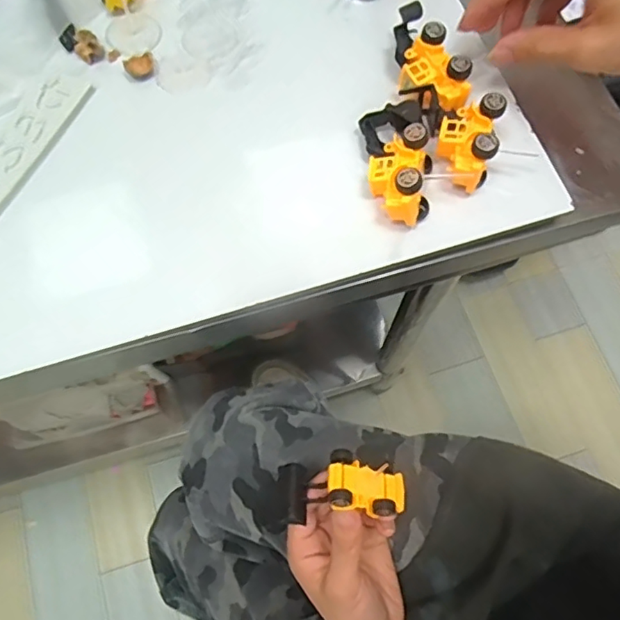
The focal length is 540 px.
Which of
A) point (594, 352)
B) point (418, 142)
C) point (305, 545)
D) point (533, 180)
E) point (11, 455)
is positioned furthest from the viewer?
point (594, 352)

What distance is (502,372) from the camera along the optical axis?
108.7 centimetres

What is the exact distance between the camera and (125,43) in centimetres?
38.1

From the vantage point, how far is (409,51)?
13.75 inches

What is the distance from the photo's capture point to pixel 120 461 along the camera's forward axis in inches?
39.91

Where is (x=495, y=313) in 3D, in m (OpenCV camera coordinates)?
(0.393, 0.007, 1.136)

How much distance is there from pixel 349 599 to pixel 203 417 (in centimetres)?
19.1

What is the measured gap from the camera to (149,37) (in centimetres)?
38.4

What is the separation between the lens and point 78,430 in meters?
0.869

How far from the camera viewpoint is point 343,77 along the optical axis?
1.241 feet

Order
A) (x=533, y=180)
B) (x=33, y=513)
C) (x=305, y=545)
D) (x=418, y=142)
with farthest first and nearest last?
(x=33, y=513), (x=305, y=545), (x=533, y=180), (x=418, y=142)

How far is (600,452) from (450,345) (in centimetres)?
34.3

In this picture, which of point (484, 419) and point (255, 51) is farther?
point (484, 419)

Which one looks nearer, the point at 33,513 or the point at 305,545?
the point at 305,545

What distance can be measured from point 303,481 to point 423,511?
0.373 ft

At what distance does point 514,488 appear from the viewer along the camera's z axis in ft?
1.439

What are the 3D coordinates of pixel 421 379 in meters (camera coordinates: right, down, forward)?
(0.224, 0.141, 1.081)

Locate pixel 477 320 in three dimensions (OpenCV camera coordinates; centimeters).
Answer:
(35.1, 2.1, 112.3)

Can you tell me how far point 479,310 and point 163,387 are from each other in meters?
0.657

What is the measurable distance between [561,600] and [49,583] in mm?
890

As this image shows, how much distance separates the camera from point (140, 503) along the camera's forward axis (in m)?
1.011

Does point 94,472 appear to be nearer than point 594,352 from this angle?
Yes

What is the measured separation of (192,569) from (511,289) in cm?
89.2
